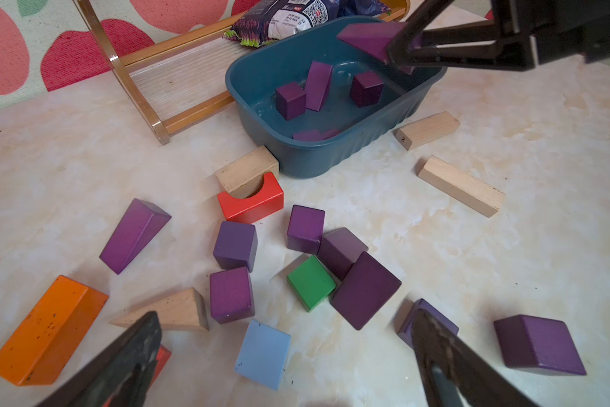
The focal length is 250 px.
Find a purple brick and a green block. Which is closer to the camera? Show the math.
Purple brick: at (145, 218), depth ≈ 22.7 cm
Green block: at (313, 284), depth ≈ 20.0 cm
Depths: 20.0 < 22.7
Closer: green block
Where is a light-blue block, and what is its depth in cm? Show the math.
Position in the image: (266, 343)
Endpoints: (241, 347), (285, 361)
Span in pixels = √((285 − 241)² + (361 − 347)²) = 46 px
Real span ≈ 3.0 cm
Distance = focal length × real span / span in pixels = 250 × 3.0 / 46 = 16.3 cm
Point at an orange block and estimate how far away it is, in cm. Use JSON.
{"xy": [32, 358], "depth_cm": 16.3}
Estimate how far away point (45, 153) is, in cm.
30.1
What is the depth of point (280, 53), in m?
0.311
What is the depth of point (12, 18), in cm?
33.5
